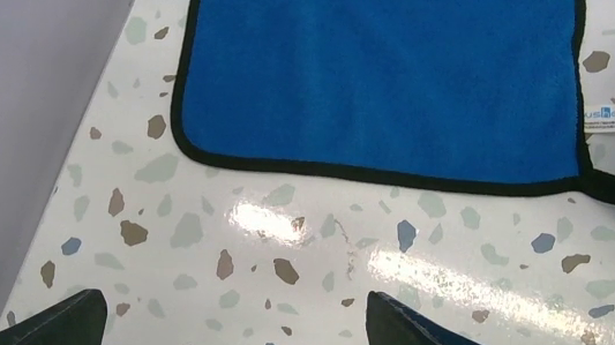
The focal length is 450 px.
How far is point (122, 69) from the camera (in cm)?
35.2
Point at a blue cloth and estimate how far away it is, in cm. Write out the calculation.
Location: (402, 59)
Opposite edges: (189, 65), (575, 65)
Apparent span = 575 - 189 = 386 px
Physical span ≈ 27.3 cm
Distance from the camera = focal length · physical span / apparent span = 450 · 27.3 / 386 = 31.8 cm
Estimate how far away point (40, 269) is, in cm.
33.3
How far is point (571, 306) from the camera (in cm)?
28.7
